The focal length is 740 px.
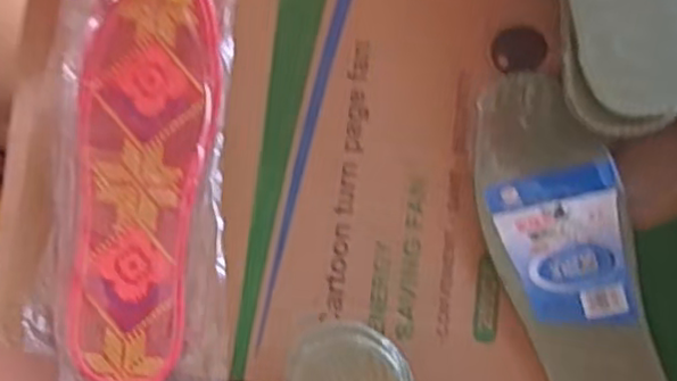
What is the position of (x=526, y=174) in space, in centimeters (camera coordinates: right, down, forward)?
(10.7, -0.8, 45.7)

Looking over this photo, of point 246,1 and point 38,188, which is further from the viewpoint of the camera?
point 246,1

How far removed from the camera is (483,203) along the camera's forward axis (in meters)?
0.453

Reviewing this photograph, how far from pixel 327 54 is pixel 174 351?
0.210 meters

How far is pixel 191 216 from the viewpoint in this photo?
0.437 m

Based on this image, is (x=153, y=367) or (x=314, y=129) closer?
(x=153, y=367)

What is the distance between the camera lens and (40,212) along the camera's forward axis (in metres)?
0.434

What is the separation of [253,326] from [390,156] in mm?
135

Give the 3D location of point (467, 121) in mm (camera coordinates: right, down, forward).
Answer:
(75, -41, 469)

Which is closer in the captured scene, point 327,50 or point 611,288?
point 611,288

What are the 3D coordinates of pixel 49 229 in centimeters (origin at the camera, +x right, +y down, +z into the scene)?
(-17.5, 2.3, 43.0)

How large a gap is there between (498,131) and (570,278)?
95 mm

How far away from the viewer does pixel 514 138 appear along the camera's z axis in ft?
1.523

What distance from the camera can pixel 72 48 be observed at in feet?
1.494

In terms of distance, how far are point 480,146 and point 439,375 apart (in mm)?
138

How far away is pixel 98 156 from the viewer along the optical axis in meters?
0.432

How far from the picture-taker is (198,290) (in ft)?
1.425

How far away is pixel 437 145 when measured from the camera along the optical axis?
18.47 inches

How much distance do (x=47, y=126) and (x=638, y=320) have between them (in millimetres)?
362

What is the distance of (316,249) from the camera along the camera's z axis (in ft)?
1.490

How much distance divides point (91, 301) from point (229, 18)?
0.192 metres
